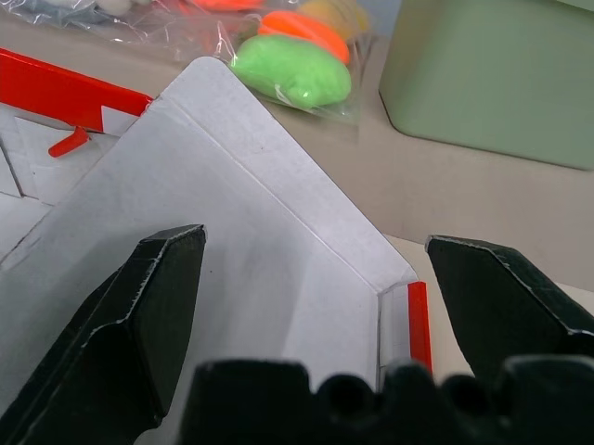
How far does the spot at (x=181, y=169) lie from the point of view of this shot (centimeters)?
11 cm

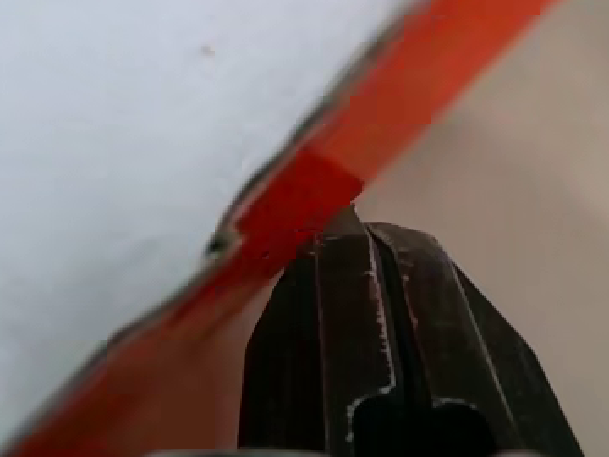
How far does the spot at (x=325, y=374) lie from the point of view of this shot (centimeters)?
6 cm

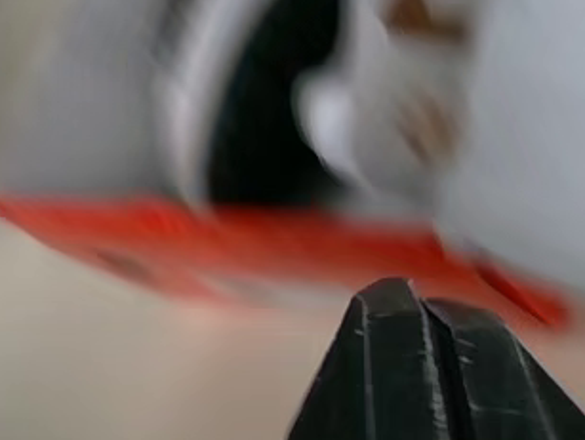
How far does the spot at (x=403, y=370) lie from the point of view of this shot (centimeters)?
7 cm

